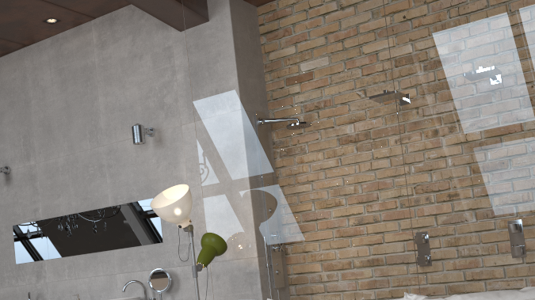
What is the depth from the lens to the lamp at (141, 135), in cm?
575.2
